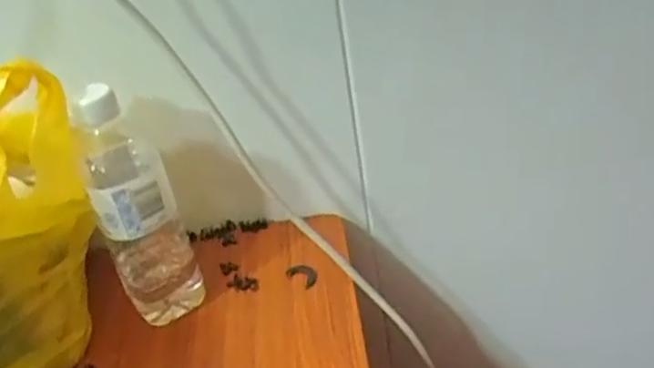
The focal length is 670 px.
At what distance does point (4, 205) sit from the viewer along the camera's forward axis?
0.453 m

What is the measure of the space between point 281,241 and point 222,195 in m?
0.079

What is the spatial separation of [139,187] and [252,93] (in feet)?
0.532

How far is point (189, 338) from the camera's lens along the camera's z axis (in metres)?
0.579

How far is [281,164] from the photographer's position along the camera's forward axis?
2.213ft

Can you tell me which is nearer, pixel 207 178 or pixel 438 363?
pixel 207 178

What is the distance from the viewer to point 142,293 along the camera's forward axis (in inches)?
22.39

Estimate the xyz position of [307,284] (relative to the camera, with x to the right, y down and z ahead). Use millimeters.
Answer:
(-18, 92, 612)

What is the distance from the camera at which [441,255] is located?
2.363ft

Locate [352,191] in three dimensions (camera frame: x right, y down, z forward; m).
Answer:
(0.027, 0.008, 0.708)

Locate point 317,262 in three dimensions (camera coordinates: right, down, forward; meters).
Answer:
(-0.009, 0.073, 0.617)

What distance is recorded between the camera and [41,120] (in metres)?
0.495

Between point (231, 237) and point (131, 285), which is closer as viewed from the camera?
point (131, 285)

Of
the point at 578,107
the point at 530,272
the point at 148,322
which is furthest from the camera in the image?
the point at 530,272

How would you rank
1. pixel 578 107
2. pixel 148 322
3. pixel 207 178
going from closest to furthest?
pixel 578 107 < pixel 148 322 < pixel 207 178

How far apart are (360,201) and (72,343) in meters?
0.314

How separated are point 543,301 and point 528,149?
0.318 meters

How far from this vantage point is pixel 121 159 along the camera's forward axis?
0.565m

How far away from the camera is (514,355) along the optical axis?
33.29 inches

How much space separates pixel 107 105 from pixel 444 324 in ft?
1.649

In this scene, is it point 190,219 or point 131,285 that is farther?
point 190,219

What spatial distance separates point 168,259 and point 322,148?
185 millimetres

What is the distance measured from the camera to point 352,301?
59.4 centimetres
